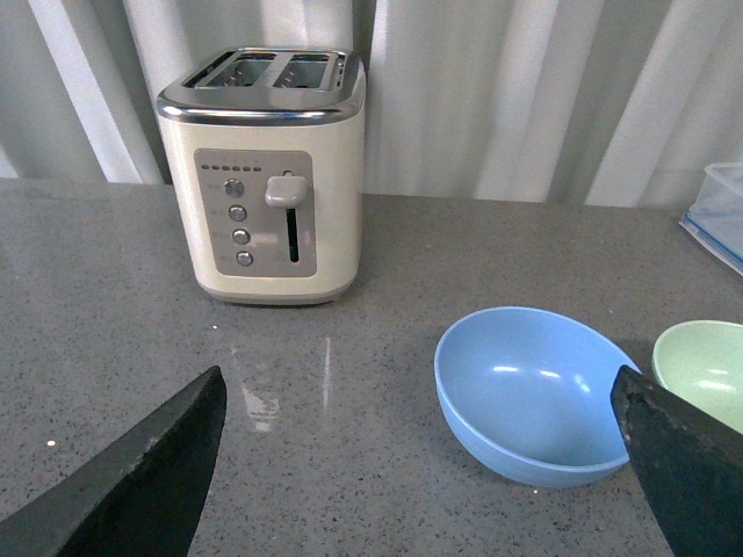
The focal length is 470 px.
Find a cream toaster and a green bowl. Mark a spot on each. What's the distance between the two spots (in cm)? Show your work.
Cream toaster: pixel (261, 127), depth: about 32.1 cm
Green bowl: pixel (698, 354), depth: about 34.5 cm
Difference in the image plane: about 36.0 cm
Depth difference = 34.5 - 32.1 = 2.4 cm
Distance = sqrt(difference in the image plane^2 + depth difference^2) = sqrt(36.0^2 + 2.4^2) = 36.1 cm
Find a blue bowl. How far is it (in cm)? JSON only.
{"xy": [525, 374], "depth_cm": 34.8}
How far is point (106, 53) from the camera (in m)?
0.537
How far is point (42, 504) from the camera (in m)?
0.062
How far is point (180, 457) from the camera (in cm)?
7.9
